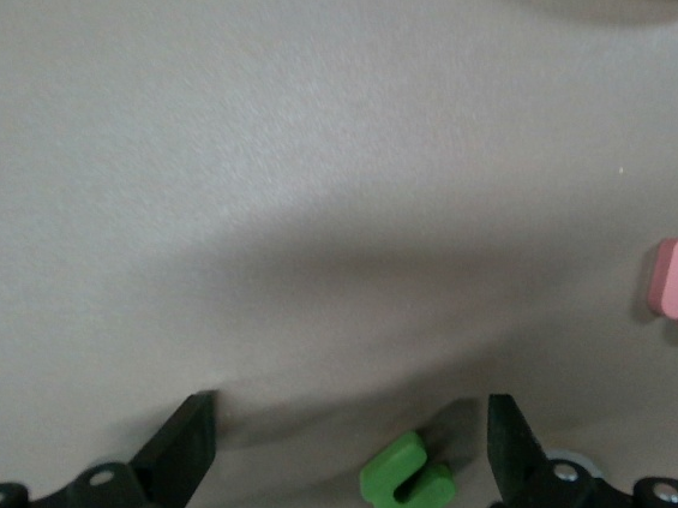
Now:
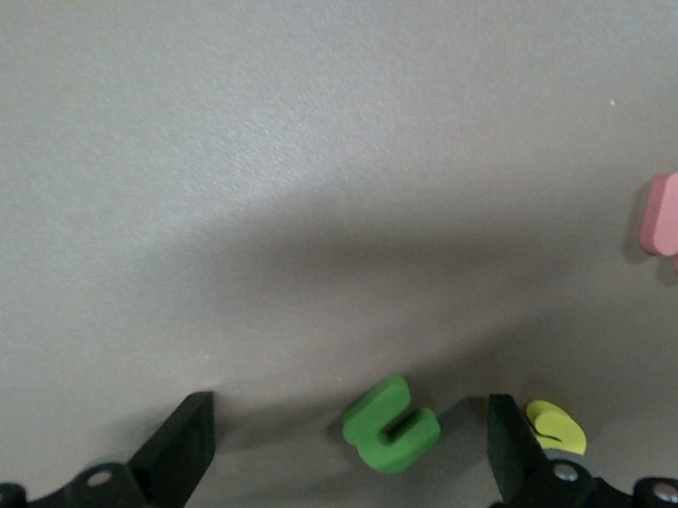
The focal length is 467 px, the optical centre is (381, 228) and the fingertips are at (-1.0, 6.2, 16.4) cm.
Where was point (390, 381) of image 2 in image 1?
[406, 438]
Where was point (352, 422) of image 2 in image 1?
[370, 479]
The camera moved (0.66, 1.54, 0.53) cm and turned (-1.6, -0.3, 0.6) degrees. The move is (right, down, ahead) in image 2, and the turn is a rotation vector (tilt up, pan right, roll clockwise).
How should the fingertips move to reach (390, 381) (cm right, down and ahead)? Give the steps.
Match in image 1: (406, 438)
Lens distortion: small
With the camera's turn undone = (406, 438) rotated by (1.6, 0.3, -0.6) degrees = (410, 422)
Shift in y = 422 - 381 = 41 px
Pixels from centre = 422 - 228 = 194 px
Depth = (focal length · move down - pixels from centre · move ahead) / shift = (467 · 1.54 - 194 · 0.53) / 41 = (719.18 - 102.82) / 41 = 616.36 / 41 = 15.0 cm
Right of the camera = (x - centre x) · depth / focal length = (390 - 381) · 15.0 / 467 = 0.3 cm
Down from the camera = (y - centre y) · depth / focal length = (381 - 228) · 15.0 / 467 = 4.9 cm
Offset = (right, down, depth) - fingertips = (0.3, 4.9, 15.0) - (-1.0, 6.2, 16.4) = (1.3, -1.3, -1.4) cm
Would closing now pinch that exact spot? maybe
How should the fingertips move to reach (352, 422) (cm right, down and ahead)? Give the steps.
Match in image 1: (370, 479)
Lens distortion: small
With the camera's turn undone = (370, 479) rotated by (1.6, 0.3, -0.6) degrees = (375, 463)
Shift in y = 463 - 422 = 41 px
Pixels from centre = 463 - 228 = 235 px
Depth = (focal length · move down - pixels from centre · move ahead) / shift = (467 · 1.54 - 235 · 0.53) / 41 = (719.18 - 124.55) / 41 = 594.63 / 41 = 14.5 cm
Right of the camera = (x - centre x) · depth / focal length = (352 - 381) · 14.5 / 467 = -0.9 cm
Down from the camera = (y - centre y) · depth / focal length = (422 - 228) · 14.5 / 467 = 6.0 cm
Offset = (right, down, depth) - fingertips = (-0.9, 6.0, 14.5) - (-1.0, 6.2, 16.4) = (0.1, -0.2, -1.9) cm
Would closing now pinch that exact spot? yes
